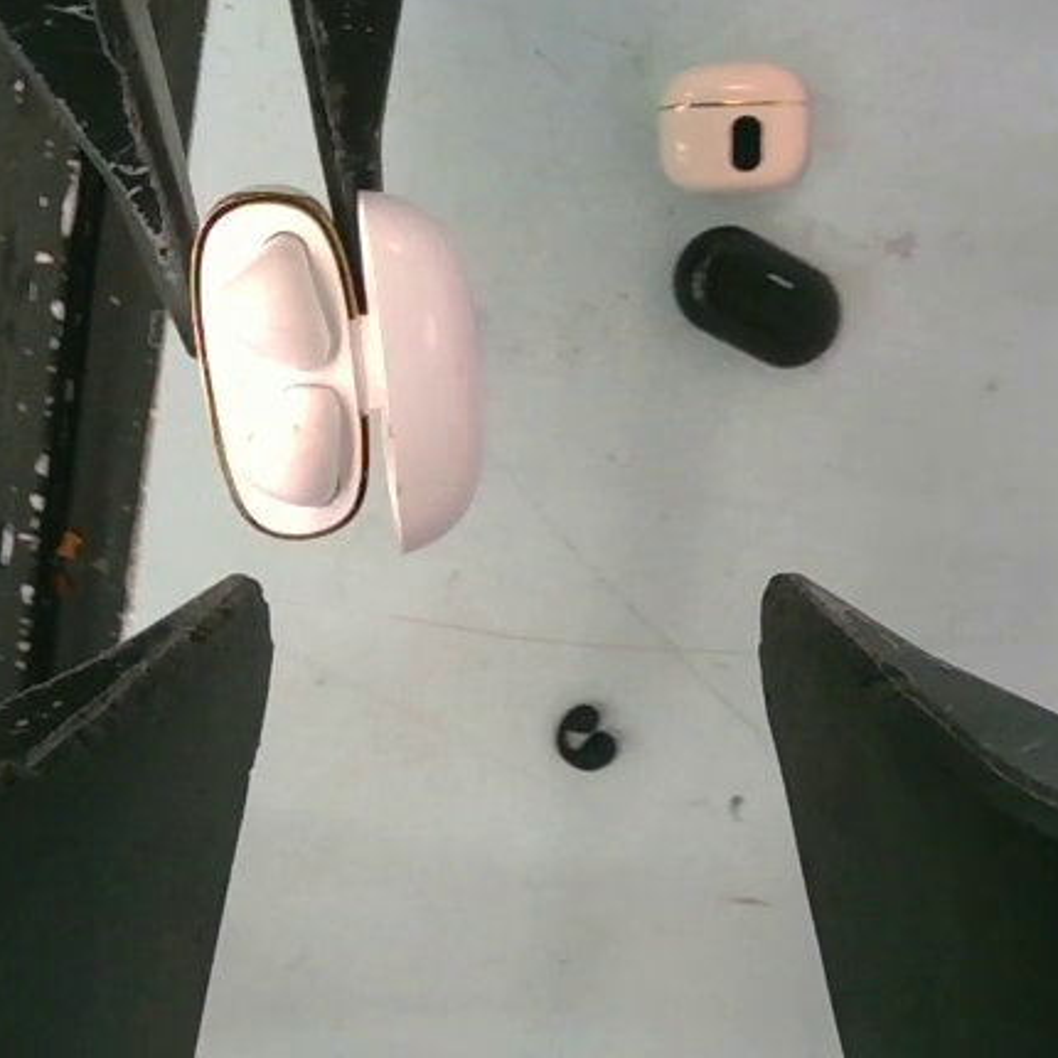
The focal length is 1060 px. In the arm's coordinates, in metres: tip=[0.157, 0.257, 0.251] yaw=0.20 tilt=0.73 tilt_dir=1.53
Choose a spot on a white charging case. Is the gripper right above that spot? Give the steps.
White charging case: at (328, 370)
Spot straight below the gripper: (381, 404)
Offset right in the image ≈ -0.023 m
Offset up in the image ≈ 0.031 m
Image right, in the arm's axes = (cos(yaw), sin(yaw)) = (cos(0.20), sin(0.20)) = (0.980, 0.199)
Image up, in the arm's axes = (-sin(yaw), cos(yaw)) = (-0.199, 0.980)
Move = offset right × image right + offset up × image up = -0.023 × (0.980, 0.199) + 0.031 × (-0.199, 0.980) = (-0.029, 0.026) m
Goal = tip + move = (0.157, 0.257) + (-0.029, 0.026) = (0.128, 0.283) m
Length of the move = √((-0.029)² + 0.026²) = 0.039 m
Lined up (within 0.02 m)? 0.039 ≥ 0.02, so no
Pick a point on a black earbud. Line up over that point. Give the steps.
Black earbud: at (581, 739)
Spot straight below the gripper: (381, 404)
Offset right in the image ≈ 0.075 m
Offset up in the image ≈ -0.137 m
Image right, in the arm's axes = (cos(yaw), sin(yaw)) = (cos(0.20), sin(0.20)) = (0.980, 0.199)
Image up, in the arm's axes = (-sin(yaw), cos(yaw)) = (-0.199, 0.980)
Move = offset right × image right + offset up × image up = 0.075 × (0.980, 0.199) + (-0.137) × (-0.199, 0.980) = (0.101, -0.119) m
Goal = tip + move = (0.157, 0.257) + (0.101, -0.119) = (0.258, 0.138) m
Length of the move = √(0.101² + (-0.119)²) = 0.156 m
Lined up before moving (within 0.02 m)? 0.156 ≥ 0.02, so no
